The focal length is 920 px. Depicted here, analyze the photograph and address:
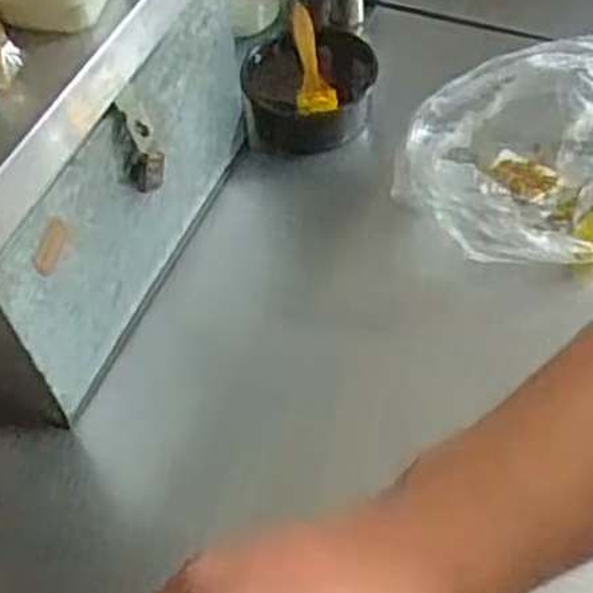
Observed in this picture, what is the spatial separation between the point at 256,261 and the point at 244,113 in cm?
15.1

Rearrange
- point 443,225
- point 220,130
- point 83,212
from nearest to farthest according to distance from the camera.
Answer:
point 83,212 → point 443,225 → point 220,130

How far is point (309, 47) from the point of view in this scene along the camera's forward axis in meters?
0.926

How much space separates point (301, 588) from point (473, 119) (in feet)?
2.041

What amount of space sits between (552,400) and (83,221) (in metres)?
0.437

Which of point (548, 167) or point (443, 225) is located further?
point (548, 167)

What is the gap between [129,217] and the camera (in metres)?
0.760

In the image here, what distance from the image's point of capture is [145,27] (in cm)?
59.2

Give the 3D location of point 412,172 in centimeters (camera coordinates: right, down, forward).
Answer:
(10.1, -10.8, 79.6)

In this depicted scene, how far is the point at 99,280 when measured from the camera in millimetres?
743

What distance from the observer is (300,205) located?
0.912 metres

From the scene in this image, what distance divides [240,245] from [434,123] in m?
0.216

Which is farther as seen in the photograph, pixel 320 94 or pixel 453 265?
pixel 320 94

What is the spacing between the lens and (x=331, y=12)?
104.3 centimetres

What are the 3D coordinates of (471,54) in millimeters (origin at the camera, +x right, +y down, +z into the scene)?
(205, -283, 1058)

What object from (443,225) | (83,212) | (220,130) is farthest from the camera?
(220,130)

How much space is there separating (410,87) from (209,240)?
39.0 cm

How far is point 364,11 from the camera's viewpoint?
1.045m

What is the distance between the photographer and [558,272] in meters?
0.796

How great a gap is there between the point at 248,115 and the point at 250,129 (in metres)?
0.015

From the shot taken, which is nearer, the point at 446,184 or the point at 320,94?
the point at 446,184

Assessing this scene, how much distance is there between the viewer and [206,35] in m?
0.779

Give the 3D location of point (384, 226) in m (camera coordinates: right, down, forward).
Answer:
(0.089, -0.070, 0.919)
